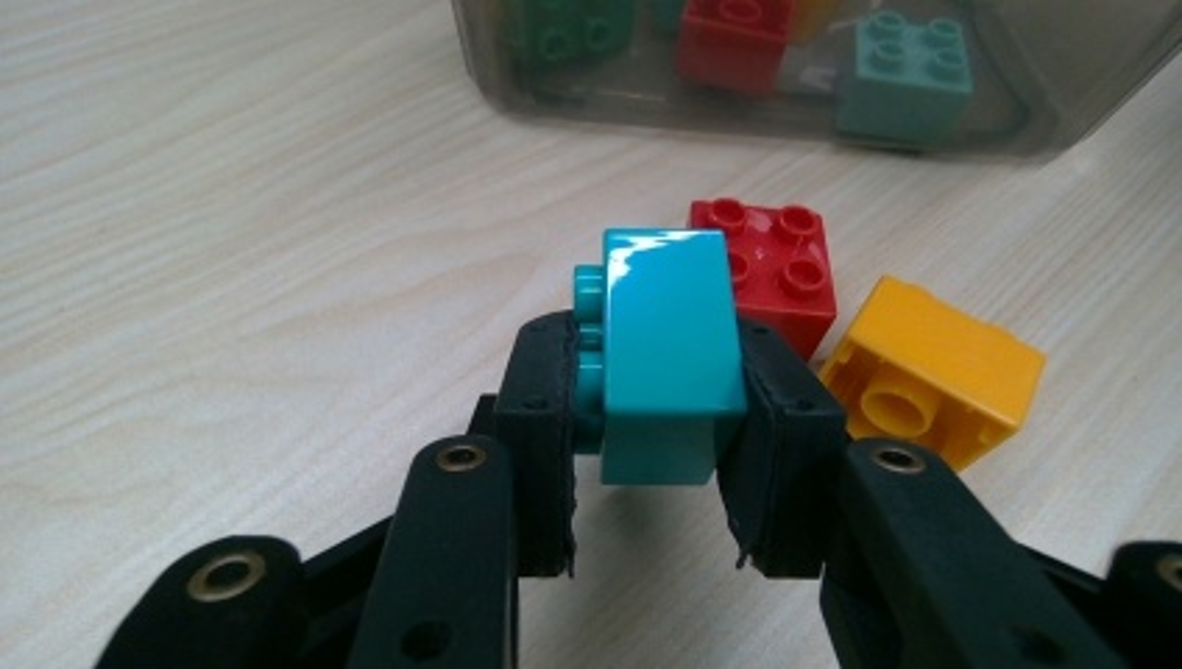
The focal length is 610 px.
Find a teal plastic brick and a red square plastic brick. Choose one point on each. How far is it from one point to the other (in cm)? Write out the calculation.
Teal plastic brick: pixel (558, 32), depth ≈ 16.5 cm
Red square plastic brick: pixel (776, 252), depth ≈ 13.9 cm
Gap in the image plane ≈ 8.2 cm
Depth gap = 16.5 - 13.9 = 2.6 cm
Straight-line distance = sqrt(gap in the image plane^2 + depth gap^2) = sqrt(8.2^2 + 2.6^2) = 8.6 cm
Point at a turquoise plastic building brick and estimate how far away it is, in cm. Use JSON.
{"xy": [659, 383], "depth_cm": 8.4}
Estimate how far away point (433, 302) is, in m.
0.15
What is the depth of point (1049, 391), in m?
0.14
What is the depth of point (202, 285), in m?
0.15
